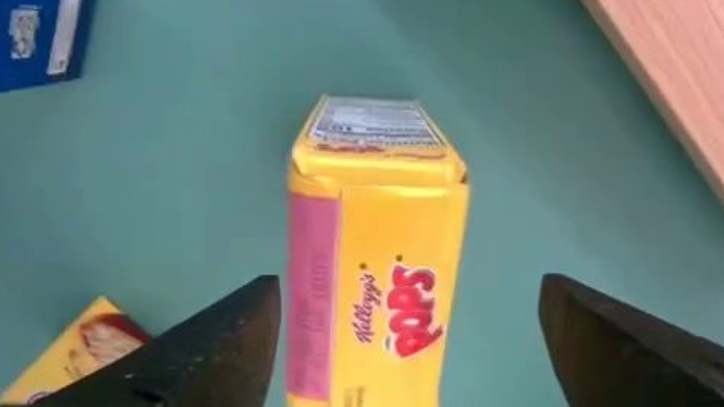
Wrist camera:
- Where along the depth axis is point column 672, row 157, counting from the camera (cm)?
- 22.7 cm.
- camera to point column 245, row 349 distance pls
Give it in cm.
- 8.4 cm.
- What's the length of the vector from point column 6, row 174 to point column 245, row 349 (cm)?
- 22.4 cm.
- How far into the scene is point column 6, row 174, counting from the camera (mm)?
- 245 mm.
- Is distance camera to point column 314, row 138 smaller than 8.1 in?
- Yes.
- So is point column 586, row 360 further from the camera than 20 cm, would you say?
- No.
